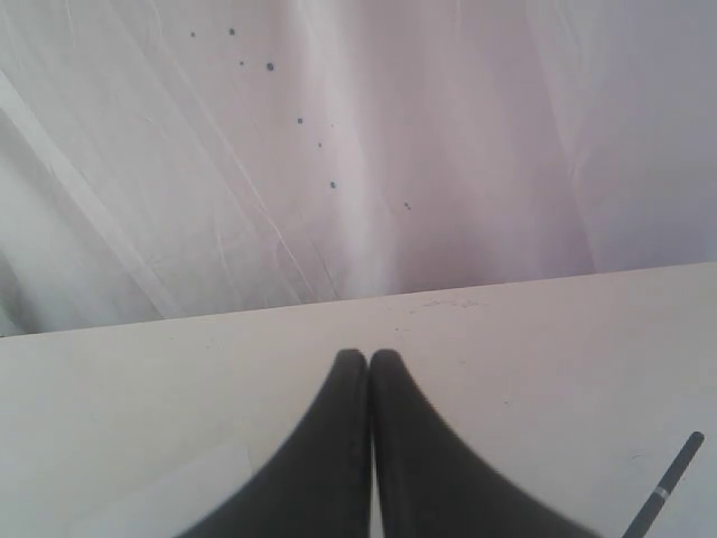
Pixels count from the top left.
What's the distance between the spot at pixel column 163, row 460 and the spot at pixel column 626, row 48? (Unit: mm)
~700 millimetres.
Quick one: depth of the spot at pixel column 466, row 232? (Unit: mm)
~781 millimetres.
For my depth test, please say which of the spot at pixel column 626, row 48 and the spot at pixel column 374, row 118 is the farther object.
The spot at pixel column 374, row 118.
